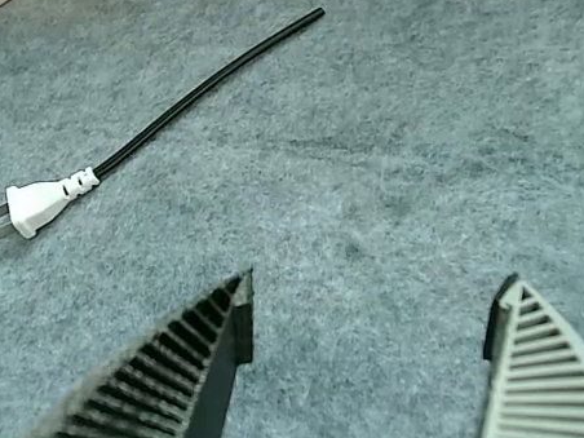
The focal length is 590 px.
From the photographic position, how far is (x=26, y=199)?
23.0 cm

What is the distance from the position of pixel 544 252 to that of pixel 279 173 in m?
0.093

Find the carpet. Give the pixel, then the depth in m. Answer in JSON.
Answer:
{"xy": [410, 150], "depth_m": 0.212}

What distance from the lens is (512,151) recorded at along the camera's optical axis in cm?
20.4

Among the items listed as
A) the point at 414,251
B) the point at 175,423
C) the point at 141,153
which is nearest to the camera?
the point at 175,423

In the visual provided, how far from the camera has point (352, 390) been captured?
6.85 inches

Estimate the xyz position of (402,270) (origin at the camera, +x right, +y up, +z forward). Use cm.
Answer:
(3.5, -1.6, 18.9)

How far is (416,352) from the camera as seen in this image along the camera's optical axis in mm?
175

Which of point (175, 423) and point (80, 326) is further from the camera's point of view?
point (80, 326)

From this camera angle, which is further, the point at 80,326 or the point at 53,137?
the point at 53,137

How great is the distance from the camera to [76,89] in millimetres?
272

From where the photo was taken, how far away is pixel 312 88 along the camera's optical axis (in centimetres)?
23.8

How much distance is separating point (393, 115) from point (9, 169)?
0.168 m

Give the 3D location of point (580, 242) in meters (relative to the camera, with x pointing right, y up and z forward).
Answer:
(0.087, -0.007, 0.183)

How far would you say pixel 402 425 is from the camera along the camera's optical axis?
0.547ft

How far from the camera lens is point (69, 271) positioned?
0.717 feet

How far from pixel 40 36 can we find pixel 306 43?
5.75 inches

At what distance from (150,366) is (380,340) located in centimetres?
9.6
